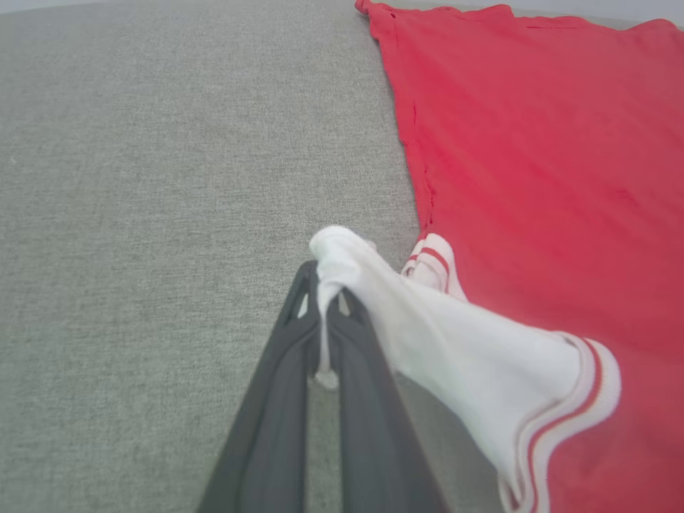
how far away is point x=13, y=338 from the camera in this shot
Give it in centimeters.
The camera is separated from point x=13, y=338 by 14.2 cm.
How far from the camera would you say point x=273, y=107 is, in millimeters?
The distance from the camera to point x=273, y=107 is 224 mm.
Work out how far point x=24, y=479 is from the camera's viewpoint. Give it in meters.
The estimated depth of point x=24, y=479 from the camera is 0.122 m.
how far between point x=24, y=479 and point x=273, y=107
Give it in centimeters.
distance from point x=24, y=479 to point x=273, y=107 is roughly 22.0 cm
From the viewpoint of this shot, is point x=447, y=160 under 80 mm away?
no
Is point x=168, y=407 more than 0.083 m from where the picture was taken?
yes
